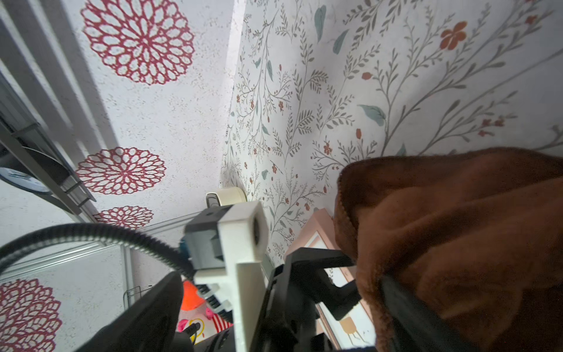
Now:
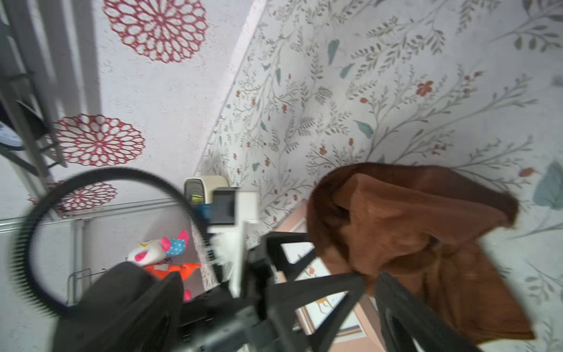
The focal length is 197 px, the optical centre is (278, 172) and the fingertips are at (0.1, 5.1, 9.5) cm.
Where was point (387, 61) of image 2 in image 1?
[390, 13]
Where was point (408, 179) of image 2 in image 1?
[453, 174]
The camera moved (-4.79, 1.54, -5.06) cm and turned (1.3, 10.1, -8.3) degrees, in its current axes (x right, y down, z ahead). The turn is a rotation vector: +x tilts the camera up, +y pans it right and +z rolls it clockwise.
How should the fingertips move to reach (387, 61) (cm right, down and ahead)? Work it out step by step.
Same point in image 1: (390, 13)
Lens distortion: small
Corrected for the turn = (390, 13) rotated by (-1.3, -10.1, 8.3) degrees = (365, 47)
Shift in x = 365 - 387 = -22 px
Pixels from centre = 365 - 278 = 87 px
Depth = (focal length · move right - pixels from centre · move ahead) / shift = (197 · (-4.79) - 87 · (-5.06)) / (-22) = (-943.63 - (-440.22)) / (-22) = -503.41 / (-22) = 22.9 cm
Right of the camera ≈ 12.7 cm
Down from the camera ≈ -12.0 cm
From the fingertips = (right, down, depth) - fingertips = (12.7, -12.0, 22.9) - (0.1, 5.1, 9.5) = (12.6, -17.1, 13.4) cm
Between the fingers? no
